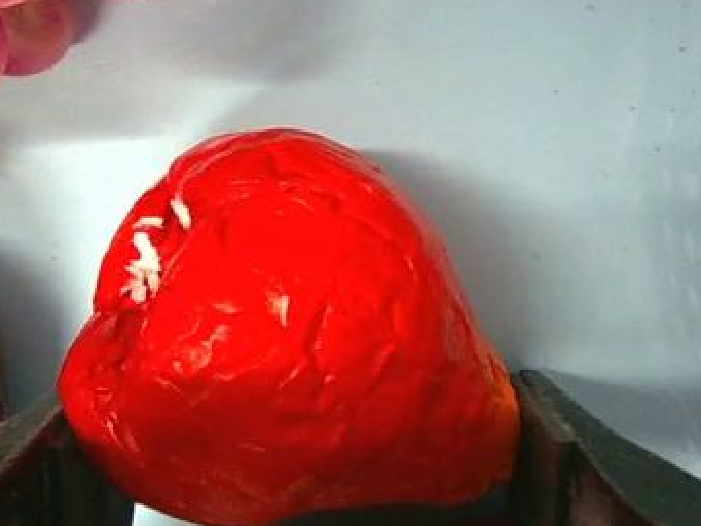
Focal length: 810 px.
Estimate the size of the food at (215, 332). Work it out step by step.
Actual size ≈ 5.3 cm
Edges: (72, 348), (467, 305)
Apparent size = √((467 - 72)² + (348 - 305)²) = 397 px
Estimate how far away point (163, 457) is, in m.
0.102
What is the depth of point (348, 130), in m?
0.139
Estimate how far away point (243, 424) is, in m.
0.098
